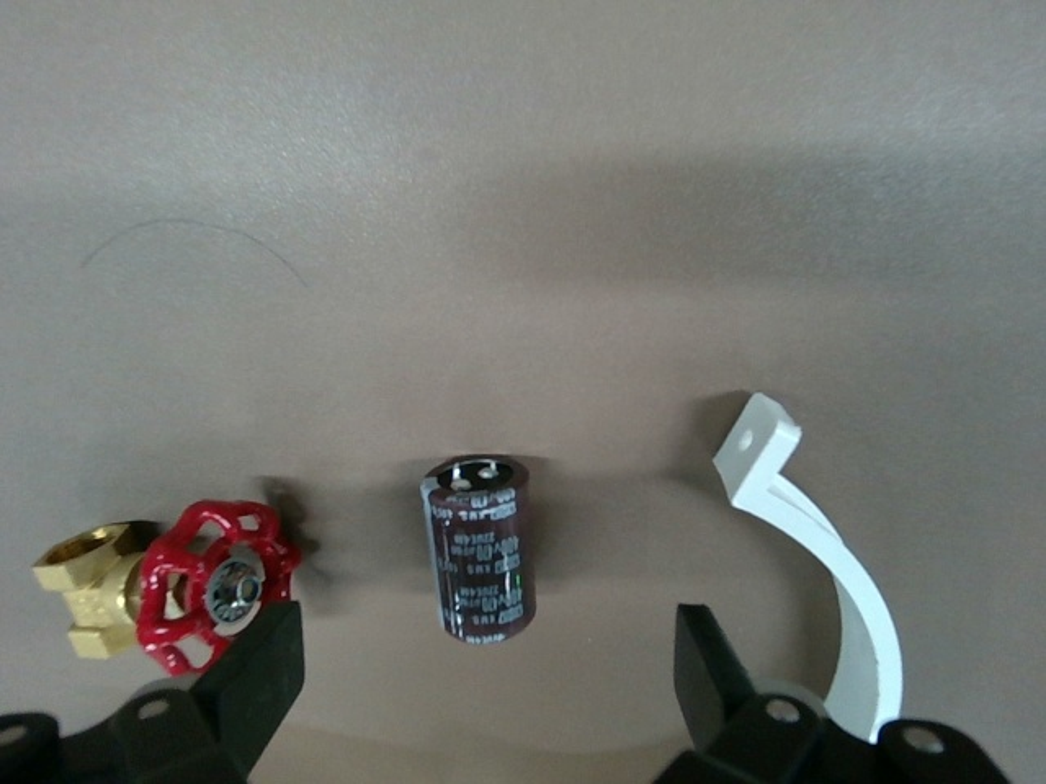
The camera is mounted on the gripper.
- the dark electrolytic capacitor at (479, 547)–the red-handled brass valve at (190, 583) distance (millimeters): 76
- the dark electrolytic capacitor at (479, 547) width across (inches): 1.1
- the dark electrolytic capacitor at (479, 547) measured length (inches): 2.1
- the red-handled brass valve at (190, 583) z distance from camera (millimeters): 163
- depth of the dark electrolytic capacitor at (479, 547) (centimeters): 16.8
